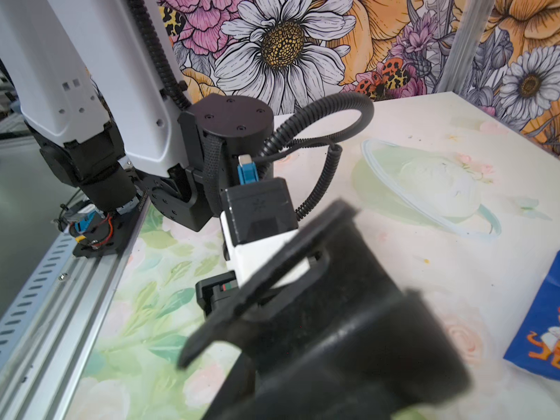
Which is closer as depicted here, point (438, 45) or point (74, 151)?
point (74, 151)

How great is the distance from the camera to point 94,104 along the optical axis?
0.954 ft

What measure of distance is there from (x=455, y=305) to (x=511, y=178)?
26.1 cm

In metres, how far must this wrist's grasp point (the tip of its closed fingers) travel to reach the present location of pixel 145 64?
0.199

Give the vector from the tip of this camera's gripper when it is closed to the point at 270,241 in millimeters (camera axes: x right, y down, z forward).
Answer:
(-10, -41, 9)

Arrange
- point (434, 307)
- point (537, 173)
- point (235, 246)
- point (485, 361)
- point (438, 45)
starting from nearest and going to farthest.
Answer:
point (235, 246)
point (485, 361)
point (434, 307)
point (537, 173)
point (438, 45)

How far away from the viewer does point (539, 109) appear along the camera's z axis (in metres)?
0.426

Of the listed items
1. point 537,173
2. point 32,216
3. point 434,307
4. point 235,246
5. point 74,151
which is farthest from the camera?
point 32,216

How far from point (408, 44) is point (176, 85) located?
60.6cm

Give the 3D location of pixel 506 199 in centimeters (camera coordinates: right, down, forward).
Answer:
(33.9, -1.5, 33.1)

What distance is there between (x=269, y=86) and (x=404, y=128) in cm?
33.4

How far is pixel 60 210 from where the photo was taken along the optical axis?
43.7 cm

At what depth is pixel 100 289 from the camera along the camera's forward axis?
31.3 cm

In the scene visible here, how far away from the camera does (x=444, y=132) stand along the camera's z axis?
0.466 m

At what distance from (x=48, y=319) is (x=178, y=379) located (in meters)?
0.191

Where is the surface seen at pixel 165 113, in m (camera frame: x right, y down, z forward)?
(-0.089, -0.070, 0.193)

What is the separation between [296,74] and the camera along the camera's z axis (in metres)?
0.588

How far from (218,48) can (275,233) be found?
22.77 inches

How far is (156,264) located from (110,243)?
0.083 m

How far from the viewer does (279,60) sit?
567 mm

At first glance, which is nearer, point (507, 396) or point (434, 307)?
point (507, 396)

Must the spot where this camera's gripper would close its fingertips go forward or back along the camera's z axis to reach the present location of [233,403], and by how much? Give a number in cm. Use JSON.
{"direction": "back", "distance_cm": 2.7}

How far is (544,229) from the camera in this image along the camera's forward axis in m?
0.288

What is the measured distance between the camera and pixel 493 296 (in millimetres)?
240

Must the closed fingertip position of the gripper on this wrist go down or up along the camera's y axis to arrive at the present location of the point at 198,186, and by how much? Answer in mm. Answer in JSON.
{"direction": "up", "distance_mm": 74}

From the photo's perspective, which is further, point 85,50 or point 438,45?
point 438,45

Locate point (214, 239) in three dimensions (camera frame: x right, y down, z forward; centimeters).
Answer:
(-9.3, 4.0, 34.4)
